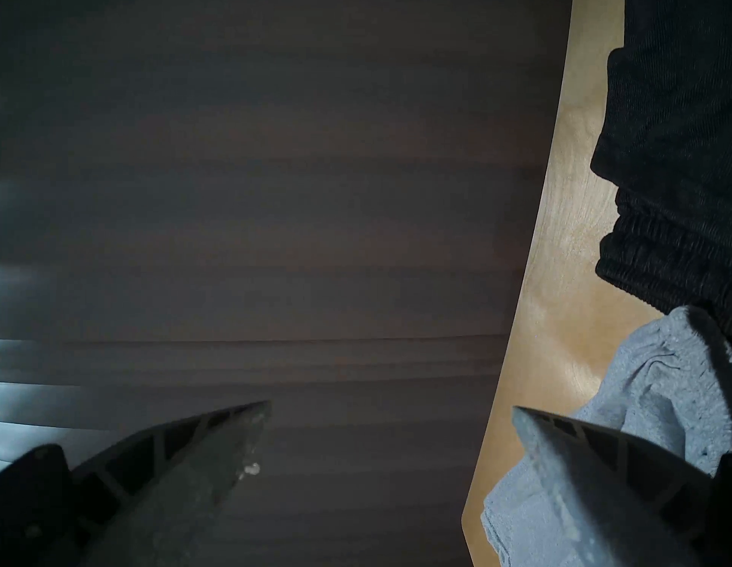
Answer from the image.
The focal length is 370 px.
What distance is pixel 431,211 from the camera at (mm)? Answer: 888 mm
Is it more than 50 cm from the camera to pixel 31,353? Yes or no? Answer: Yes
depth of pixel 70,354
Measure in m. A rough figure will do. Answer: 0.98 m
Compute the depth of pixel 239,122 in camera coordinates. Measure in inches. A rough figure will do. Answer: 31 in
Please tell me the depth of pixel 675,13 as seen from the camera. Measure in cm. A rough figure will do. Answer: 15 cm
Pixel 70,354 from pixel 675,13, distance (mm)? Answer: 1352 mm
